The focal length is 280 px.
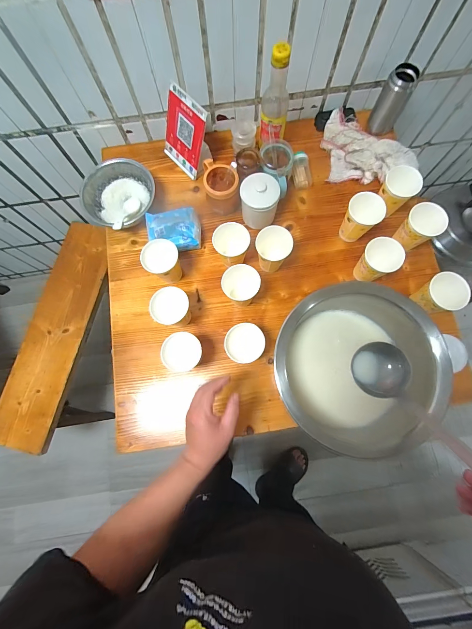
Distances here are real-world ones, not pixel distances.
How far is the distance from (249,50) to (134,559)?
2.993ft

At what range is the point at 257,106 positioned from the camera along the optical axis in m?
0.72

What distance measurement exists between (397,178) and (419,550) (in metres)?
1.31

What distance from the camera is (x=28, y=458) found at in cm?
131.7

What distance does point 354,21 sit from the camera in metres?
0.58

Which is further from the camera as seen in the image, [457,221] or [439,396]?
[457,221]

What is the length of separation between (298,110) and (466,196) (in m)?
0.80

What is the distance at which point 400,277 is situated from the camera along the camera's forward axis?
678 millimetres

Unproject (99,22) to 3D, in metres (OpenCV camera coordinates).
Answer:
(-0.254, -0.545, 0.531)

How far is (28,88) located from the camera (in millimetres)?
617

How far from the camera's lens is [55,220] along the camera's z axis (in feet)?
3.47

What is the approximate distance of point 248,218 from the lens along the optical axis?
706 mm

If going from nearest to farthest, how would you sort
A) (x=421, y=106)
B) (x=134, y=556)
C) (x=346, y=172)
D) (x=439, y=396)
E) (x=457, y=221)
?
(x=134, y=556) < (x=439, y=396) < (x=346, y=172) < (x=421, y=106) < (x=457, y=221)

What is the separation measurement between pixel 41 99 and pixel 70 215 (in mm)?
451

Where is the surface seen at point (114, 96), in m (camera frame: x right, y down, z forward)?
(-0.285, -0.512, 0.669)

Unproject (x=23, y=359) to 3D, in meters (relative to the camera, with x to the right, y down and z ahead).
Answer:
(-0.711, 0.150, 0.952)

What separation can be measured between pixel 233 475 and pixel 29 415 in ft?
2.60

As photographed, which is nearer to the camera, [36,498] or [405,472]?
[405,472]

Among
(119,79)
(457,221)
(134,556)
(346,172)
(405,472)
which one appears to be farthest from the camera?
(405,472)

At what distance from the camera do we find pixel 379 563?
3.337 feet

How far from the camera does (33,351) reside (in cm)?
95.9

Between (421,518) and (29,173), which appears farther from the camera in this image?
(421,518)

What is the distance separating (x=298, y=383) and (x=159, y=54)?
0.74 metres
